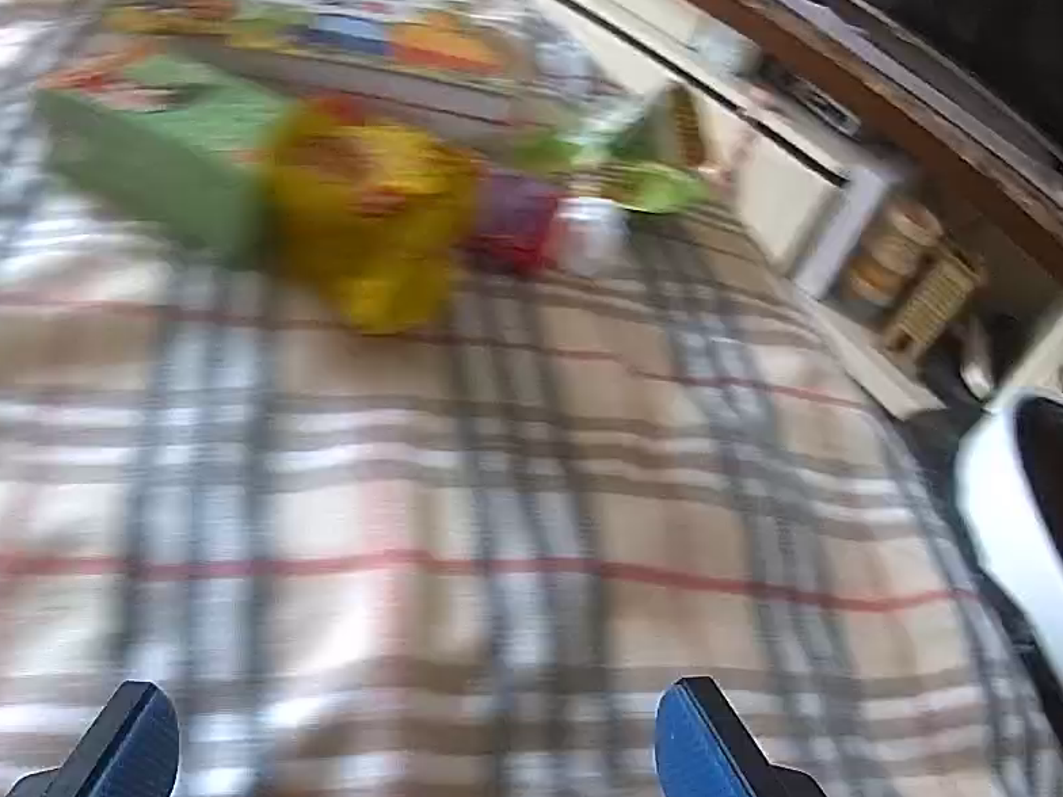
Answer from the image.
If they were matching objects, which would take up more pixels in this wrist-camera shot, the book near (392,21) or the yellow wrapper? the yellow wrapper
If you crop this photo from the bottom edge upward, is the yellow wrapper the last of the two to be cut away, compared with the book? no
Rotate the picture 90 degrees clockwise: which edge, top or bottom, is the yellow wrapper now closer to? top
